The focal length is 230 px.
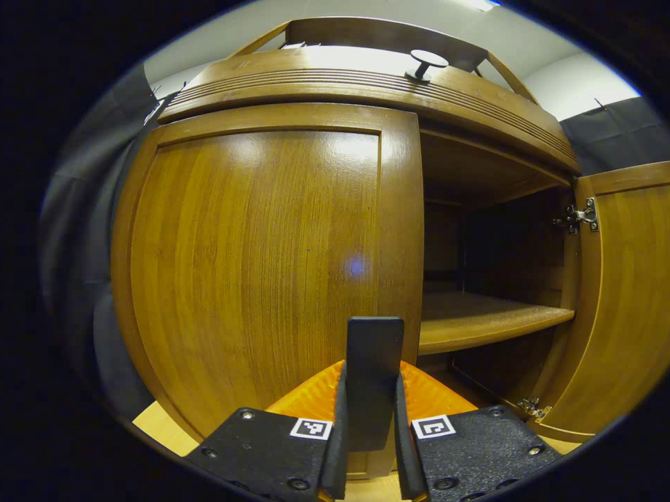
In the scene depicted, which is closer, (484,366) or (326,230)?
(326,230)

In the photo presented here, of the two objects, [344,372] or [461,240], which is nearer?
[344,372]

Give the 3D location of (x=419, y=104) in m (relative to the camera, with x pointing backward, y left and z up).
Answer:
(-0.146, -0.067, 0.148)

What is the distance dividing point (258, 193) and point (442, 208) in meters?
0.432

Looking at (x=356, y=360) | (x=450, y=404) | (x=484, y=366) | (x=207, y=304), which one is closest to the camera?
(x=450, y=404)

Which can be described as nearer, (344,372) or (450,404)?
(450,404)

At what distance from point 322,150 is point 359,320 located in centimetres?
13.1

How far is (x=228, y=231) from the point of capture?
0.145 meters

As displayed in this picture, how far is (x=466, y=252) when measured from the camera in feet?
1.468

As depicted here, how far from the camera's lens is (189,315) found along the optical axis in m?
0.142

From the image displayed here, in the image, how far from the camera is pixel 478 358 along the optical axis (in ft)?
1.231

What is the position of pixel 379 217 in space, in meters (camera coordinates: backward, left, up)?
(-0.147, -0.030, 0.026)

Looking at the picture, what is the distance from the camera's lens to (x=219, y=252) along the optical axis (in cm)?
14.5

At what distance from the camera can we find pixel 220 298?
143 mm

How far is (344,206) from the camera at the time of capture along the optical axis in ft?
0.484

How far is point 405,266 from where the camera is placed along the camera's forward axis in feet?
0.477

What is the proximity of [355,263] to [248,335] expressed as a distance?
0.097 metres

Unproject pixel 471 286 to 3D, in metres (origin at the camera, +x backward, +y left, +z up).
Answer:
(-0.420, -0.297, -0.089)

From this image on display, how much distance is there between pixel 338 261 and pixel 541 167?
0.269 meters

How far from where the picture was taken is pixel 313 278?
14.6 cm

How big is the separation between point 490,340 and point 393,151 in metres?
0.213

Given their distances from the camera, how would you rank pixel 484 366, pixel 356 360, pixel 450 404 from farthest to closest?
pixel 484 366, pixel 356 360, pixel 450 404

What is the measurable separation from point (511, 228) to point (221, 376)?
470 millimetres
